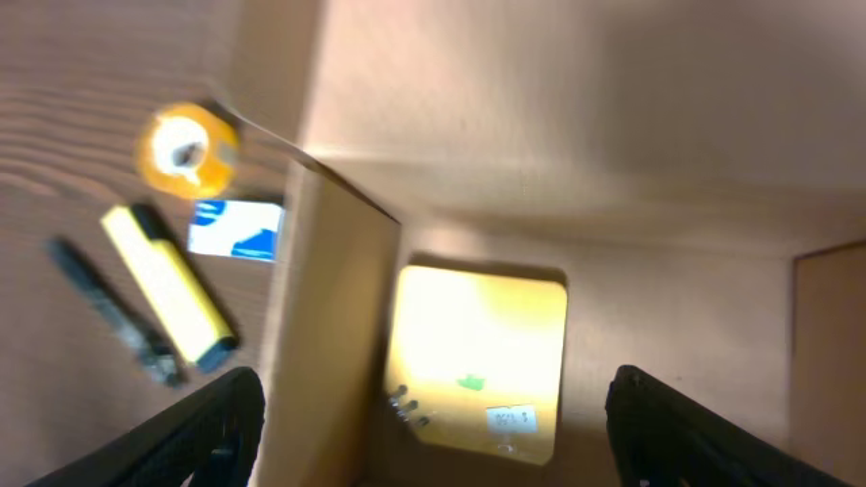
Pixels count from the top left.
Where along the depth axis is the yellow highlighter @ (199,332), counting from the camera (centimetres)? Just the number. 23.8
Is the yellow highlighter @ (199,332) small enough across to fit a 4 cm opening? yes
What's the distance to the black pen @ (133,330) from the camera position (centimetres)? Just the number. 25.6
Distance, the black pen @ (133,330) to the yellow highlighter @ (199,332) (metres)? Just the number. 0.052
